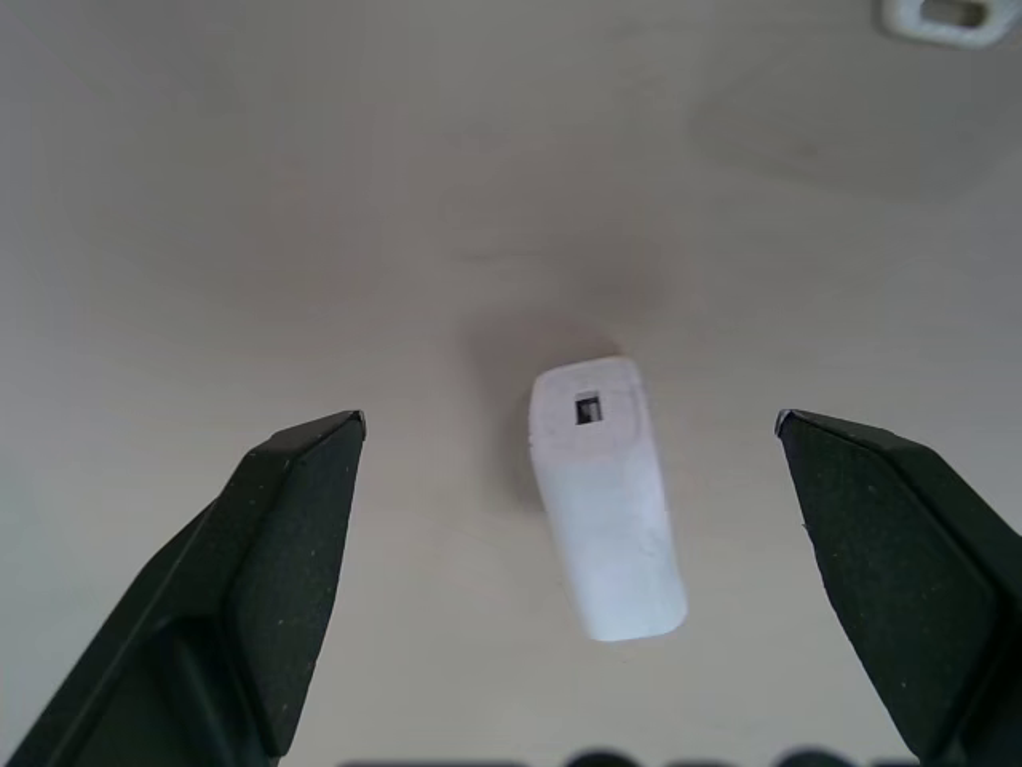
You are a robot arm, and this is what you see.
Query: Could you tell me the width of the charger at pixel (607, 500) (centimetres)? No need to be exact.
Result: about 2 centimetres
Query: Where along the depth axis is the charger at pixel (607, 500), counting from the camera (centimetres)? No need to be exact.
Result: about 12 centimetres
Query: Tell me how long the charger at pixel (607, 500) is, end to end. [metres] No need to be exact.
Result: about 0.06 metres
